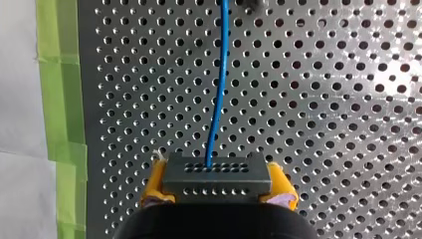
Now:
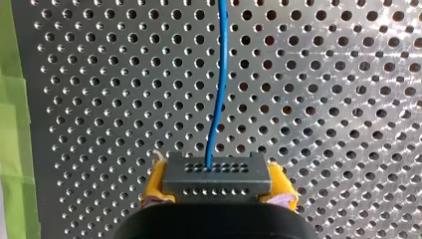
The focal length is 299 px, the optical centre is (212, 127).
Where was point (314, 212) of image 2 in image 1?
out of view
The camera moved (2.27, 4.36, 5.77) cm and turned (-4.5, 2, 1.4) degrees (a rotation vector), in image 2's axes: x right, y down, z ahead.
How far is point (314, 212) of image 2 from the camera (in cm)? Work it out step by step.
Same point in image 1: out of view, so can't triangulate
Depth by eye ≈ 29.7 cm
